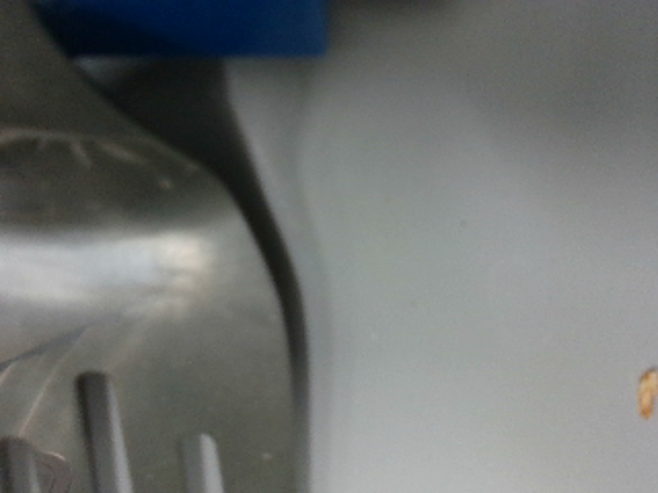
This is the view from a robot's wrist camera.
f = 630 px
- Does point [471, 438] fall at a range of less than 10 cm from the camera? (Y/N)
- Y
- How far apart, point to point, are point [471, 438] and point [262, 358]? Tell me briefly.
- Measured point to point, point [471, 438] and point [262, 358] are 2.7 cm apart.
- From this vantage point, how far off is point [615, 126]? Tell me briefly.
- The camera sees point [615, 126] at a depth of 6.5 cm.
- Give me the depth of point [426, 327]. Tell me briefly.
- Seen from the camera, point [426, 327] lies at a depth of 7.2 cm.
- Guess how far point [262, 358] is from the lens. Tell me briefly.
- The depth of point [262, 358] is 7.6 cm.
